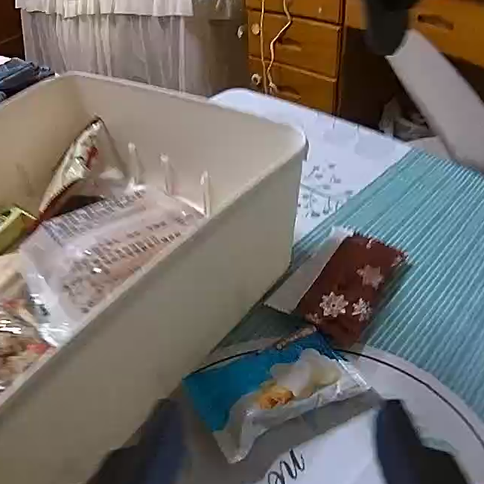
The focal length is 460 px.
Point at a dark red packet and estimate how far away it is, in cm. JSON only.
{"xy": [345, 297], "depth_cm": 25.4}
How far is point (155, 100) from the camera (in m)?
0.280
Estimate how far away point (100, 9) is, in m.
1.373
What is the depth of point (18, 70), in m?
0.815
